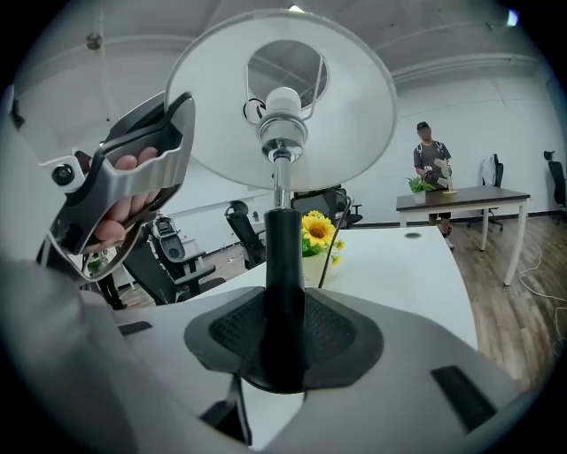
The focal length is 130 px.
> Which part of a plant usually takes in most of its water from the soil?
The roots
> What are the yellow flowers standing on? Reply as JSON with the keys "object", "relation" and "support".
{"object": "yellow flowers", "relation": "on", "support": "white table"}
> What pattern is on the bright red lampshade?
The lampshade is white and plain, not red.
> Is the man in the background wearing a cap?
Yes, he is wearing a dark cap.
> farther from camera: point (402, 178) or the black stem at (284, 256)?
point (402, 178)
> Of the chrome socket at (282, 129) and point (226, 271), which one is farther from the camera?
point (226, 271)
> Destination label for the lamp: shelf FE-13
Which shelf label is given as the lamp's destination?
Shelf FE-13
